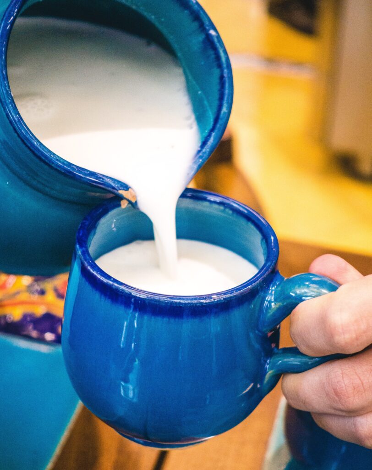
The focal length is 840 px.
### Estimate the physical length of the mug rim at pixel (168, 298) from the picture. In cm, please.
About 8.3 cm.

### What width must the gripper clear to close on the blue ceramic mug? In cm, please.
About 10.2 cm.

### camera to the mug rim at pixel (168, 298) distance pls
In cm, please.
About 31.8 cm.

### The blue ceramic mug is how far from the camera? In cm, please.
About 32.3 cm.

